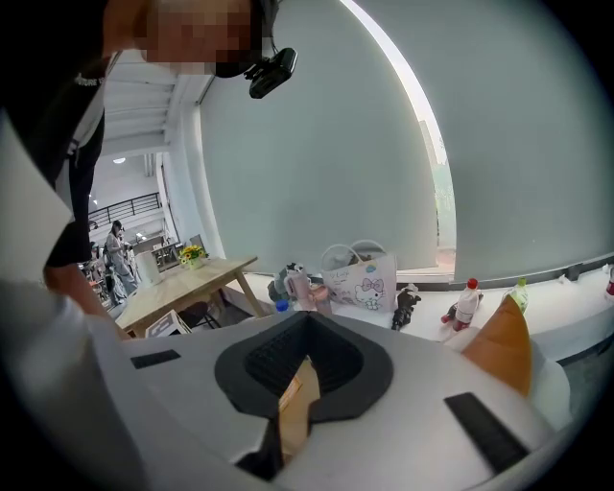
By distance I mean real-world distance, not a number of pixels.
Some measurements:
<question>Any idea how far the point at x=330, y=245 is from the point at x=380, y=283? No need to be exact.</question>
<answer>13 inches</answer>
<question>Which sits in front relative to the camera, the point at x=330, y=245 or the point at x=231, y=218?</question>
<answer>the point at x=330, y=245</answer>
<question>Can you estimate how far the point at x=273, y=263 is from the point at x=188, y=138? No need to be exact.</question>
<answer>65 inches</answer>
